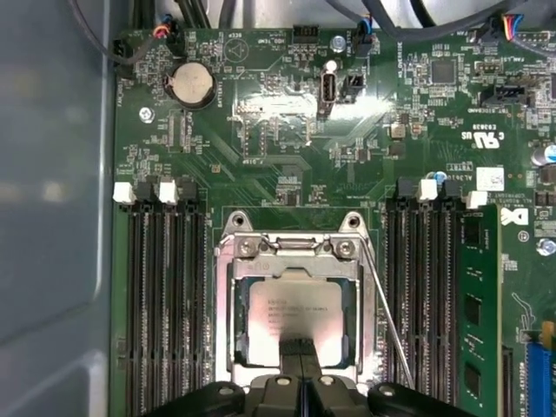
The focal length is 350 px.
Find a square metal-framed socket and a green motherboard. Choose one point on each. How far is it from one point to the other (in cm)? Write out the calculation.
Square metal-framed socket: pixel (296, 284), depth ~ 15.9 cm
Green motherboard: pixel (319, 126), depth ~ 16.9 cm
Gap in the image plane ~ 7.6 cm
Depth gap = 16.9 - 15.9 = 1.0 cm
Straight-line distance = sqrt(gap in the image plane**2 + depth gap**2) = sqrt(7.6**2 + 1.0**2) = 7.7 cm
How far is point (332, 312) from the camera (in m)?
0.158
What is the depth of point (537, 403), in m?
0.157
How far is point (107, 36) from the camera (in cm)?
16.4
